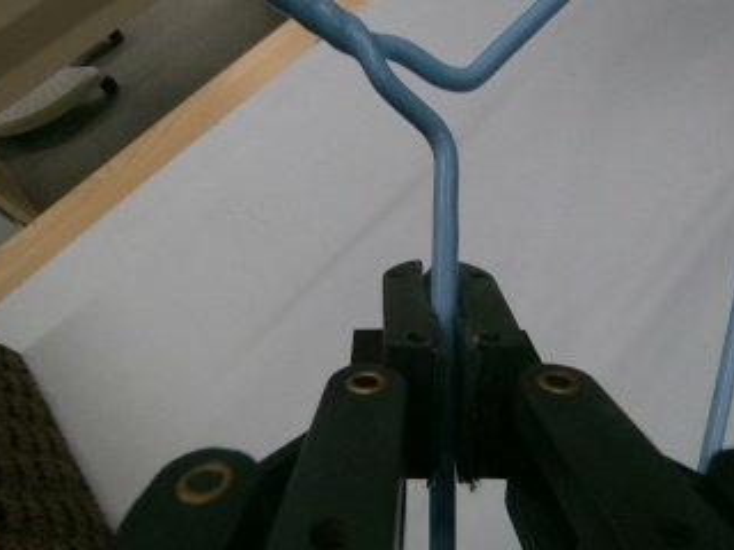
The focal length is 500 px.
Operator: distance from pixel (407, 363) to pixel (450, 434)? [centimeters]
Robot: As the crow flies, pixel (407, 363) to pixel (450, 434) is 2.0 cm.
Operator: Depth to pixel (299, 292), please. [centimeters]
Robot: Pixel (299, 292) lies at roughly 31.5 cm from the camera.
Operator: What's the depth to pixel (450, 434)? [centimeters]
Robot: From the lens, pixel (450, 434) is about 8.8 cm away.
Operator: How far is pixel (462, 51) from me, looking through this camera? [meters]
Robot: The depth of pixel (462, 51) is 0.392 m.
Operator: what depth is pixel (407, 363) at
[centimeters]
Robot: Pixel (407, 363) is at a depth of 7.8 cm.
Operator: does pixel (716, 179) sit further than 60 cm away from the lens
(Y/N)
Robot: N.
